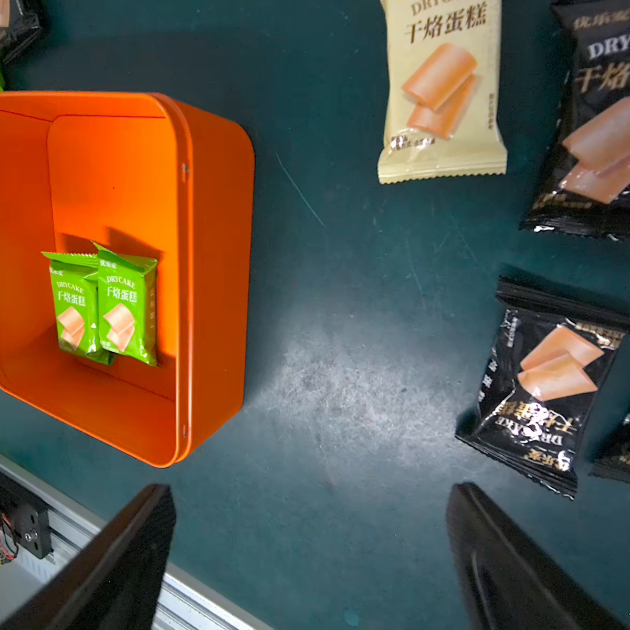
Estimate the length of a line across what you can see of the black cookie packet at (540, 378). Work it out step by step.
Real span: about 7.8 cm
Edge pixels: (508, 464), (570, 299)
Span in pixels = sqrt((570 - 508)^2 + (464 - 299)^2) = 176 px
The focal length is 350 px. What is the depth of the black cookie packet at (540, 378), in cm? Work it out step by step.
Distance from the camera = focal length * real span / span in pixels = 350 * 7.8 / 176 = 15.5 cm
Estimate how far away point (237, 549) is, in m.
0.281
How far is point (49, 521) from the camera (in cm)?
39.3
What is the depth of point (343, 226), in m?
0.195
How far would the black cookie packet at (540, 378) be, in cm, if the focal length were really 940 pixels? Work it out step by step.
Distance from the camera = focal length * real span / span in pixels = 940 * 7.8 / 176 = 41.7 cm
